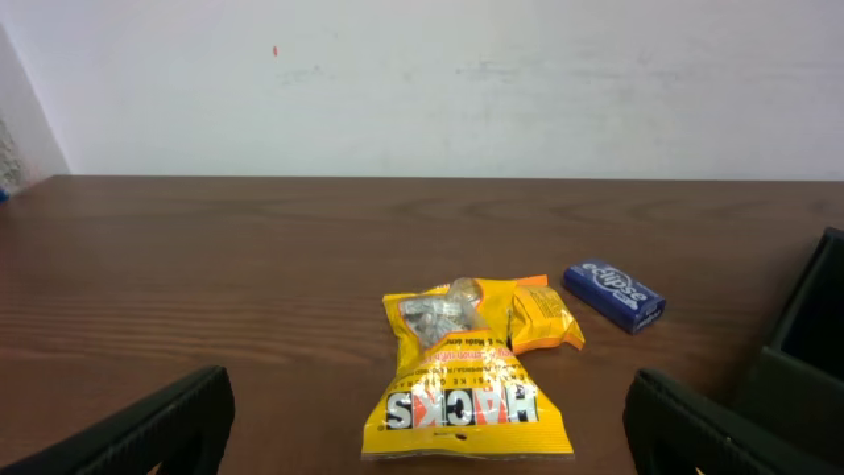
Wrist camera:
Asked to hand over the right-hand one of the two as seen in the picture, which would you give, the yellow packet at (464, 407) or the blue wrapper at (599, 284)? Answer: The blue wrapper.
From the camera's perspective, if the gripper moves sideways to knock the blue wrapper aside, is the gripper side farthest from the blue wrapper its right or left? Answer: Left.
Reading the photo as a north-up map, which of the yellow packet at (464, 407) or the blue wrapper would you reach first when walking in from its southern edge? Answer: The yellow packet.
